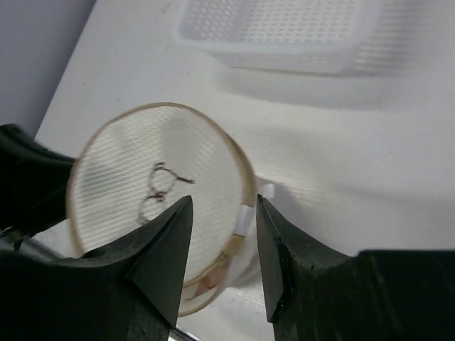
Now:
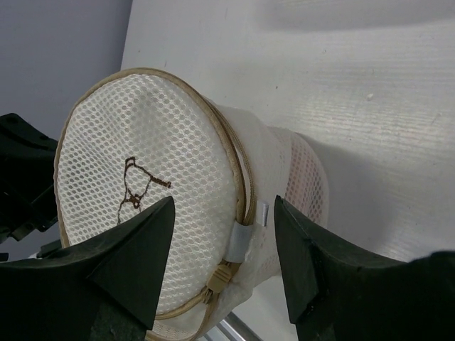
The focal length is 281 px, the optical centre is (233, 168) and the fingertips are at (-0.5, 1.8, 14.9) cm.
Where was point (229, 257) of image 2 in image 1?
[238, 231]
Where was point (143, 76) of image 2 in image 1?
[173, 108]
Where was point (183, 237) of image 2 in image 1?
[204, 218]
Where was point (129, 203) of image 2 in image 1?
[152, 199]
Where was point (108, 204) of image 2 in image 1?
[129, 202]
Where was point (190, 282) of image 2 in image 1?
[211, 250]
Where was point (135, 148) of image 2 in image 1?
[163, 156]
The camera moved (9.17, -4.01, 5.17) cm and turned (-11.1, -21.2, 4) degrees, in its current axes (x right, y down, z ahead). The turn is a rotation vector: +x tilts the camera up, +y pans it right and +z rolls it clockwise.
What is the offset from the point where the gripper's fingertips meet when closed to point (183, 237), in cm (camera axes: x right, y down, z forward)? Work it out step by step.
Match in image 1: (204, 218)
Lens distortion: small
With the camera's turn undone = (204, 218) rotated by (11.1, 21.2, -4) degrees = (312, 161)
Disparity in x = 312 - 183 = 129 px
Pixels from centre = 312 - 233 = 79 px
Depth = (focal length · move right - pixels from centre · move ahead) / disparity = (281 · 9.17 - 79 · 5.17) / 129 = (2576.77 - 408.43) / 129 = 2168.34 / 129 = 16.8 cm
Right of the camera = (x - centre x) · depth / focal length = (183 - 233) · 16.8 / 281 = -3.0 cm
Down from the camera = (y - centre y) · depth / focal length = (237 - 168) · 16.8 / 281 = 4.1 cm
Offset = (right, down, depth) - fingertips = (-3.0, 4.1, 16.8) - (-0.5, 1.8, 14.9) = (-2.5, 2.3, 1.9) cm
If I closed now, would that point be between the fingertips? no
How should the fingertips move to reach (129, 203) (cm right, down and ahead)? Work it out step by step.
Match in image 1: (152, 199)
Lens distortion: small
With the camera's turn undone = (152, 199) rotated by (11.1, 21.2, -4) degrees = (259, 145)
Disparity in x = 259 - 129 = 130 px
Pixels from centre = 259 - 233 = 26 px
Depth = (focal length · move right - pixels from centre · move ahead) / disparity = (281 · 9.17 - 26 · 5.17) / 130 = (2576.77 - 134.42) / 130 = 2442.35 / 130 = 18.8 cm
Right of the camera = (x - centre x) · depth / focal length = (129 - 233) · 18.8 / 281 = -7.0 cm
Down from the camera = (y - centre y) · depth / focal length = (203 - 168) · 18.8 / 281 = 2.3 cm
Offset = (right, down, depth) - fingertips = (-7.0, 2.3, 18.8) - (-0.5, 1.8, 14.9) = (-6.5, 0.5, 3.9) cm
If I closed now, would that point be between the fingertips? no
